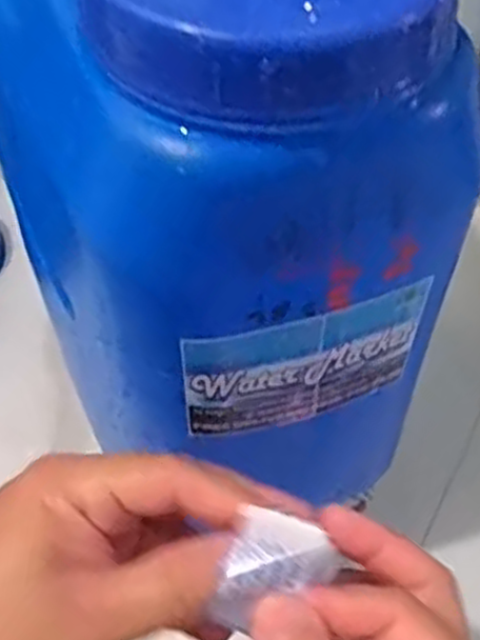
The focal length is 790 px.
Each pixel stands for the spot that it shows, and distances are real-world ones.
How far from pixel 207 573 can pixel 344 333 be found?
12.4 centimetres

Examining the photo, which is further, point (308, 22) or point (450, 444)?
point (450, 444)

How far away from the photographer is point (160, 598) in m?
0.245

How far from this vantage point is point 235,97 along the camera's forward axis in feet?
0.799

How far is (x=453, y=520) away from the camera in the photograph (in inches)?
22.72

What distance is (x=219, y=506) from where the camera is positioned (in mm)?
262

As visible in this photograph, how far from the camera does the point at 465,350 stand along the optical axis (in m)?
0.668

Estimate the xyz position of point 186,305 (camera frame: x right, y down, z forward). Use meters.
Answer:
(-0.019, -0.003, 0.300)

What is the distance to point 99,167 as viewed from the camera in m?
0.285

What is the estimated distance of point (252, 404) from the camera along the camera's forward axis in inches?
13.68

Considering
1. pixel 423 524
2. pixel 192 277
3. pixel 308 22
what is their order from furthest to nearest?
pixel 423 524, pixel 192 277, pixel 308 22

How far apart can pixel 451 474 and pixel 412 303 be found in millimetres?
304

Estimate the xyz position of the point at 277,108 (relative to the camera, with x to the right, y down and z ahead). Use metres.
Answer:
(0.011, -0.059, 0.245)

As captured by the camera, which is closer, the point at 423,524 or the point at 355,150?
the point at 355,150

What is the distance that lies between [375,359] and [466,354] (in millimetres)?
337

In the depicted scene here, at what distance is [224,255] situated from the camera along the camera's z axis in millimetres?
285

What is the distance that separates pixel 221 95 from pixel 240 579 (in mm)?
145

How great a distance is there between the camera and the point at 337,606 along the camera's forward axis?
0.254 metres

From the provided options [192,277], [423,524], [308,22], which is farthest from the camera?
[423,524]

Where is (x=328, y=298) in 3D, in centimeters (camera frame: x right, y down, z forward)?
(3.5, -0.7, 31.1)

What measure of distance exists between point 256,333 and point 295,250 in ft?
0.137

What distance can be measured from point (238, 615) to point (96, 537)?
0.055 meters
